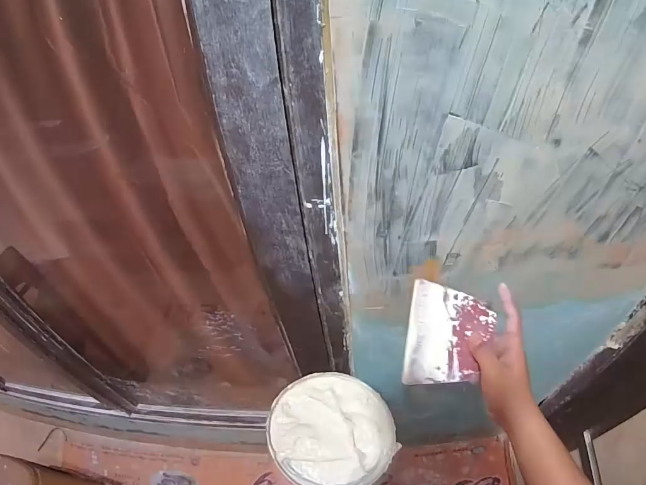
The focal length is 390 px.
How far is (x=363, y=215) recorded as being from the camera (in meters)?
0.429

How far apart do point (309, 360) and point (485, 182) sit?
0.497 metres

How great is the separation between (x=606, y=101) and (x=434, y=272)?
30.7cm

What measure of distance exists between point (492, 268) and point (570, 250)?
0.119 metres

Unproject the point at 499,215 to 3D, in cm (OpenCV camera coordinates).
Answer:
(20.3, -3.3, 41.8)

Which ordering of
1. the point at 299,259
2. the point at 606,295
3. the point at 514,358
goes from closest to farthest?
1. the point at 514,358
2. the point at 299,259
3. the point at 606,295

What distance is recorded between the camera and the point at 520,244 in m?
0.455

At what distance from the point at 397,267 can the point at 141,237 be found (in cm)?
58.5

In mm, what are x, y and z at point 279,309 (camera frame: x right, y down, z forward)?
(-68, 102, 593)

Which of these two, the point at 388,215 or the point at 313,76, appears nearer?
the point at 313,76

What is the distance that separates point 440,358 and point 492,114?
0.888 feet

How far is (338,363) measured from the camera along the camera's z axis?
28.23 inches

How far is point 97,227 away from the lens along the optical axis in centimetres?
82.9

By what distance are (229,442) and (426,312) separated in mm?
1084

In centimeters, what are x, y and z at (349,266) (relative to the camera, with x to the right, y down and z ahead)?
(3.4, 3.1, 49.5)

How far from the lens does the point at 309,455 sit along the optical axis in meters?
0.392

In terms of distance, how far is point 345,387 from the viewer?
0.452 meters

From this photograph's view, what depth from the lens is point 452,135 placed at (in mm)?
346

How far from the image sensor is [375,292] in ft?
1.759

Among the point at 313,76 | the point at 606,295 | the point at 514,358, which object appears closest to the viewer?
the point at 313,76

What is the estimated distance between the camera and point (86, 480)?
1.077m

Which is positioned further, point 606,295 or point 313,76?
point 606,295

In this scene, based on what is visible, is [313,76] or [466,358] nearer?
[313,76]
